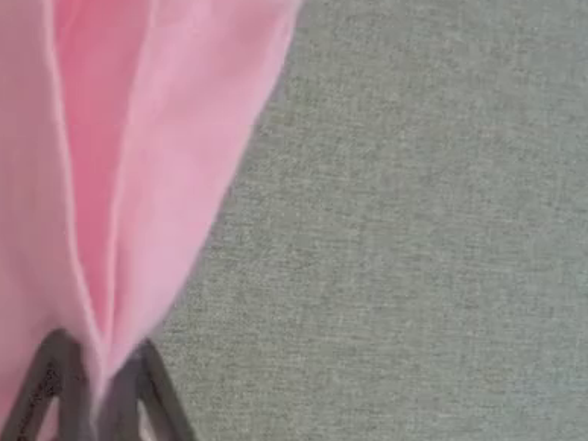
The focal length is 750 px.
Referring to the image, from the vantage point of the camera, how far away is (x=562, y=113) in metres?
0.248

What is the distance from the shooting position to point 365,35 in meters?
0.207

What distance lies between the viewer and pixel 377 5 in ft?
0.687

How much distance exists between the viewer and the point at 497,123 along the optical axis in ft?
0.770

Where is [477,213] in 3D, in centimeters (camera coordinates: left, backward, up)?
(-4.8, -23.2, 0.1)

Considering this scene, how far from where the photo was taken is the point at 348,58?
20.4 cm

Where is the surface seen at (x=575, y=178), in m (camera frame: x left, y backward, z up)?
(-0.078, -0.252, 0.011)

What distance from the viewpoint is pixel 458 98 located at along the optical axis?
22.6 cm

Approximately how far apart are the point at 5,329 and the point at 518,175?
0.519ft

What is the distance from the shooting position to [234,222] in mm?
186

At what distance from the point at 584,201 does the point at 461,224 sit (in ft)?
0.151

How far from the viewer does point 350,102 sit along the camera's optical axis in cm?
20.5

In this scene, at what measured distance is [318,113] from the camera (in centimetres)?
19.9

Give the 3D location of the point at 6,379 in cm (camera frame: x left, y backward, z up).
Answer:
(5.4, -13.6, -3.1)
